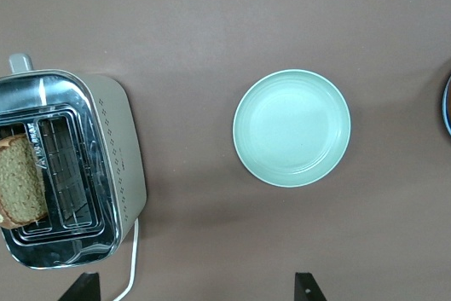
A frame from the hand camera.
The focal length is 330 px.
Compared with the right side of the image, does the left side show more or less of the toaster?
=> More.
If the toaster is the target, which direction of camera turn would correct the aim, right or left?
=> Left.
